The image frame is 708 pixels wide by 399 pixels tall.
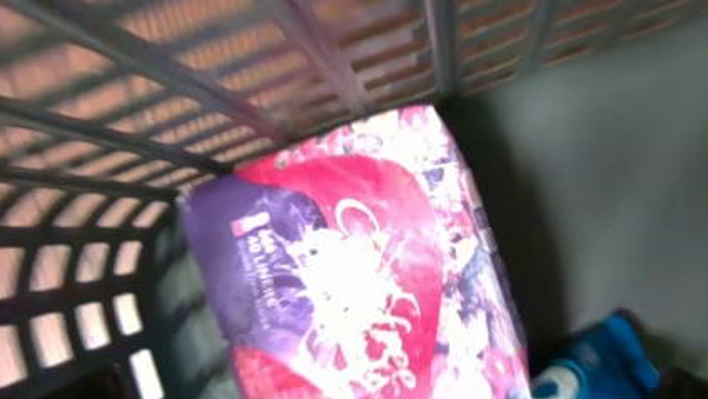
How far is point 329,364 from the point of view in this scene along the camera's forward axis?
215 mm

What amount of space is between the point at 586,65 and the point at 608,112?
0.080 feet

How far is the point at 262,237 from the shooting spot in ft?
0.73

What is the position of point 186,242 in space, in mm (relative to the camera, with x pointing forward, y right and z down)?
(289, -87, 23)

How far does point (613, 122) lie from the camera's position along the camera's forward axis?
249mm

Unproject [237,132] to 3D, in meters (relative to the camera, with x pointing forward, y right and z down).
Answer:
(0.208, -0.043, -0.025)

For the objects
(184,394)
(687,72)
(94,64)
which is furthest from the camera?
(184,394)

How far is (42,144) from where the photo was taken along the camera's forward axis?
16.2 centimetres

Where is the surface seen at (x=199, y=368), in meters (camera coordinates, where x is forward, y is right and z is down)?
(0.287, -0.080, 0.089)

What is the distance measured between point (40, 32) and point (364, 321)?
0.15m

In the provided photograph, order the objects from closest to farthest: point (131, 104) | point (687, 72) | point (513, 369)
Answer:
point (131, 104) < point (513, 369) < point (687, 72)

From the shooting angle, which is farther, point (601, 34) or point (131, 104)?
point (601, 34)

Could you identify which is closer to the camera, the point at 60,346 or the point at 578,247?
the point at 60,346

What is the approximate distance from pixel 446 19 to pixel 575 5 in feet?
0.17

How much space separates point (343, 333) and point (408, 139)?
8.1cm

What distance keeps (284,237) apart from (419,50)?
0.301 feet

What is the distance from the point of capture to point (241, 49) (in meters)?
0.14

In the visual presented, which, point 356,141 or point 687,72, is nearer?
point 356,141

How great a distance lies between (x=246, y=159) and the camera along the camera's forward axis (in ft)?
0.81

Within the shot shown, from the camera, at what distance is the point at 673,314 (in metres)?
0.24

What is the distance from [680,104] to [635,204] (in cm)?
5.1

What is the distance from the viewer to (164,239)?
286 mm

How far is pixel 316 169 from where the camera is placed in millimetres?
221
